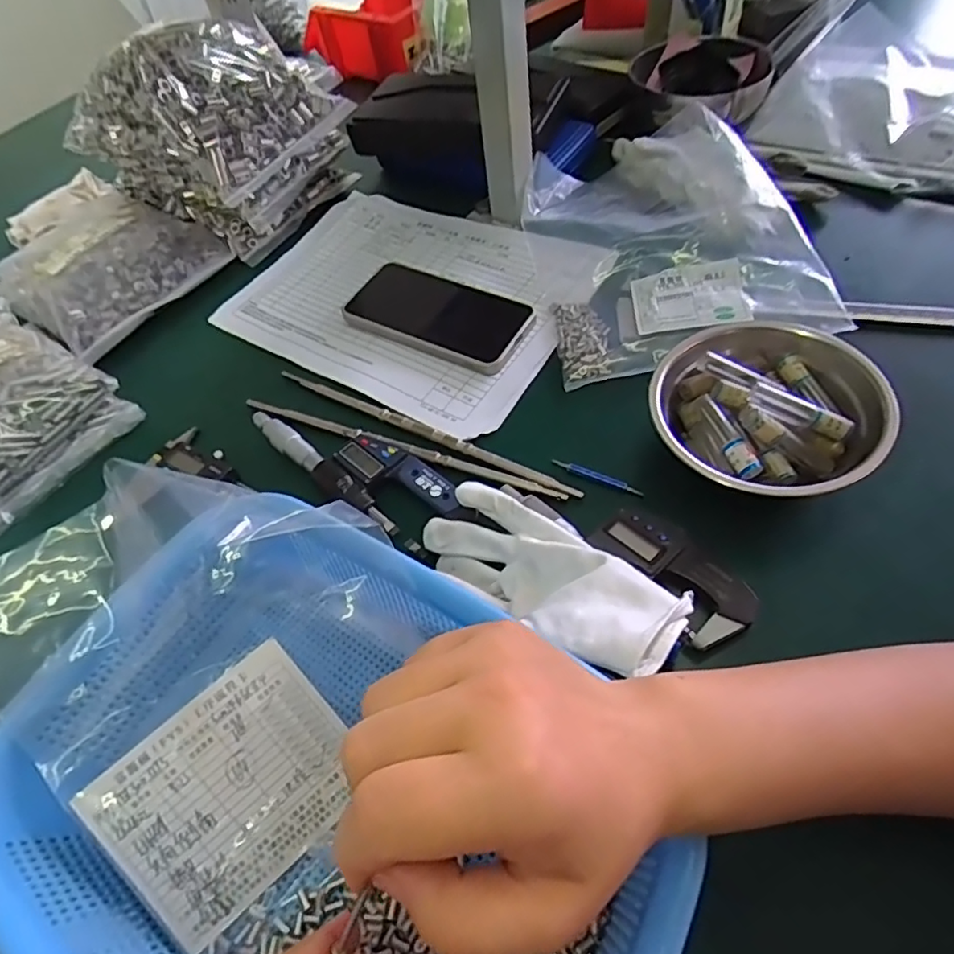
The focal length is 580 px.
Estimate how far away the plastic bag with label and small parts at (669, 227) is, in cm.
46.5
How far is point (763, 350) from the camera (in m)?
0.315
